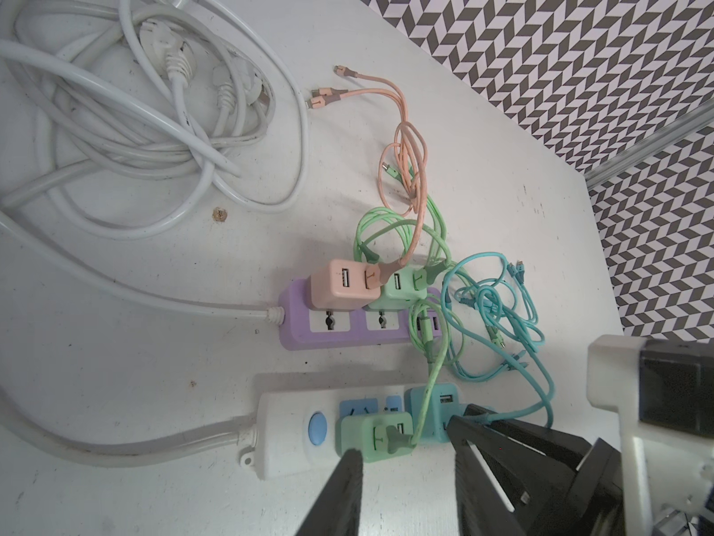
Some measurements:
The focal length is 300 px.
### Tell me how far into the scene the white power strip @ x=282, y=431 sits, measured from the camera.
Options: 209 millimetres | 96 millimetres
209 millimetres

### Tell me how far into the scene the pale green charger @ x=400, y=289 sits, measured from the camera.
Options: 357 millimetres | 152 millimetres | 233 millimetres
233 millimetres

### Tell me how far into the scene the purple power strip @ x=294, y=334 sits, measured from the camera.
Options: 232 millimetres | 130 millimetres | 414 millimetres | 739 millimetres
232 millimetres

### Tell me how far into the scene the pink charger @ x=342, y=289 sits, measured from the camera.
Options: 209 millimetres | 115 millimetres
209 millimetres

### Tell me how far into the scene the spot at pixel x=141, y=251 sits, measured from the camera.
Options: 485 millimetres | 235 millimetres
235 millimetres

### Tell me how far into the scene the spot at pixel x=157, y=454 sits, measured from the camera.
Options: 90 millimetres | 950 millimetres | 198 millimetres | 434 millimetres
198 millimetres

